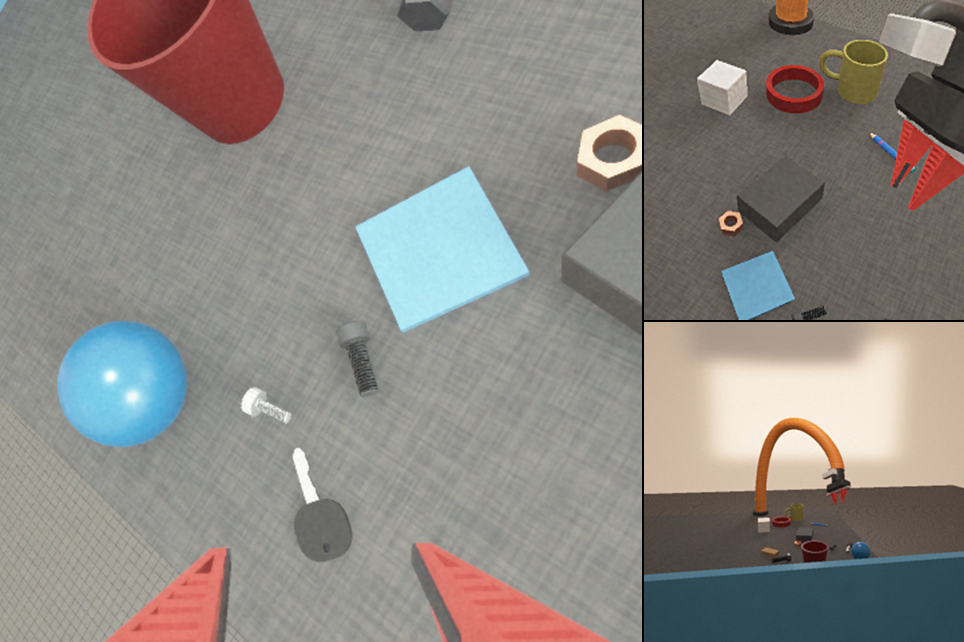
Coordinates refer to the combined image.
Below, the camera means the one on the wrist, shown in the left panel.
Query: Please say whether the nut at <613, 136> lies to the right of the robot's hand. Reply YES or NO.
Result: YES
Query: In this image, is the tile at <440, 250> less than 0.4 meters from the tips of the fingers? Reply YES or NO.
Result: YES
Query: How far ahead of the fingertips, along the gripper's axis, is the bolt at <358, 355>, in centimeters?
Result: 16.8 centimeters
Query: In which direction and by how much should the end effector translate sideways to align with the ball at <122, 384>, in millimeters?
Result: 78 millimeters left
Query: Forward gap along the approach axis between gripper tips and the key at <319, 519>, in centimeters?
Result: 15.3 centimeters
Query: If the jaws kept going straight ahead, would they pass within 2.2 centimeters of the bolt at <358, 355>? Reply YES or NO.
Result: NO
